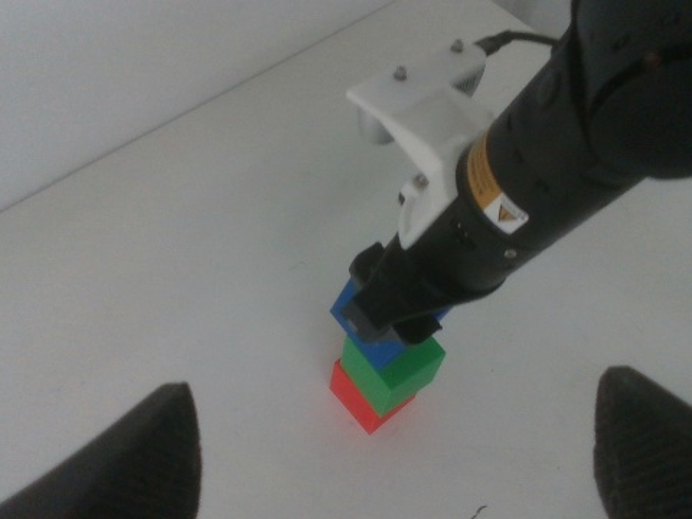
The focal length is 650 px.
In this picture, how far from the camera is the spot at (506, 366) (inches)?
Answer:
22.0 inches.
Give me the range from the camera to the spot at (669, 209). I need it in inches.
Answer:
26.8 inches.
What's the z-distance of the spot at (30, 227) from the camera (inches)?
Answer:
24.5 inches.
How far from the camera would you say the spot at (110, 201) is (inches)?
Answer:
25.6 inches.
